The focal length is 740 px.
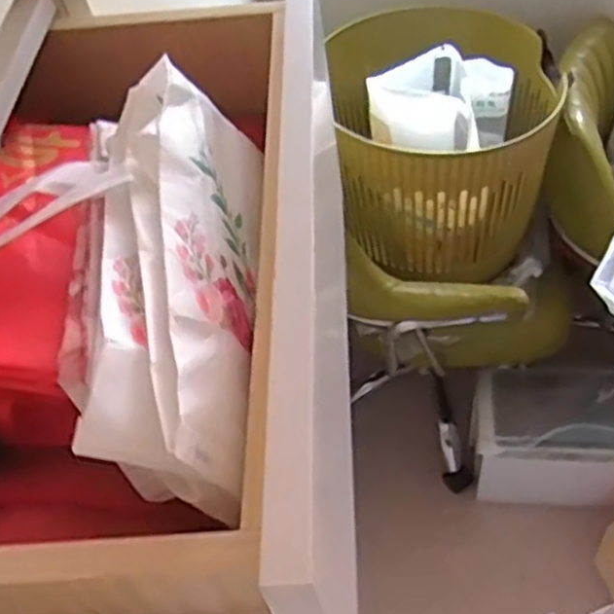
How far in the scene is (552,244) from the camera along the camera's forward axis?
3.958ft

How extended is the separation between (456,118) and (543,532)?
31.48 inches

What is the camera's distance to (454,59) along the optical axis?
1.07 meters

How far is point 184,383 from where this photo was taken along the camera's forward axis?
268mm

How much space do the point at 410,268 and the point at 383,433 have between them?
1.346 ft

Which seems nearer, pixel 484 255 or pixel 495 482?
pixel 484 255

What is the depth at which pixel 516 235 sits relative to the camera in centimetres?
115.4

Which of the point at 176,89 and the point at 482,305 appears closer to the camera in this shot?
the point at 176,89

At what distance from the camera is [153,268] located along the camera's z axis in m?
0.30

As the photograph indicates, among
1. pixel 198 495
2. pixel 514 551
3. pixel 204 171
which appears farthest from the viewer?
pixel 514 551

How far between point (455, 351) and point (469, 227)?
223 millimetres

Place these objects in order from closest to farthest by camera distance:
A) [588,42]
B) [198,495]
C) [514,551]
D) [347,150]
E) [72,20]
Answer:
[198,495] → [72,20] → [347,150] → [588,42] → [514,551]

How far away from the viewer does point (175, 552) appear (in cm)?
25.5

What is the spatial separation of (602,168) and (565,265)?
24.8cm

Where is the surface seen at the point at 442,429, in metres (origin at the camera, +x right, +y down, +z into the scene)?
(0.265, 0.239, 1.444)

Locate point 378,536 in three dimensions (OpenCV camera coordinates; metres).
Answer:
(0.130, 0.414, 1.355)

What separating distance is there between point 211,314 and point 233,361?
21mm

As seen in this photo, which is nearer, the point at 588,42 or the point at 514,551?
the point at 588,42

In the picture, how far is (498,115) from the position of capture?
106.9cm

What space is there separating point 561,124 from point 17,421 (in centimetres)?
92.3

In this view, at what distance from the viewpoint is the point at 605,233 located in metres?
1.10

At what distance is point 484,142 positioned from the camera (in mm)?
1155

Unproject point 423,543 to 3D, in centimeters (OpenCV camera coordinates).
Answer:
(21.5, 43.2, 136.6)
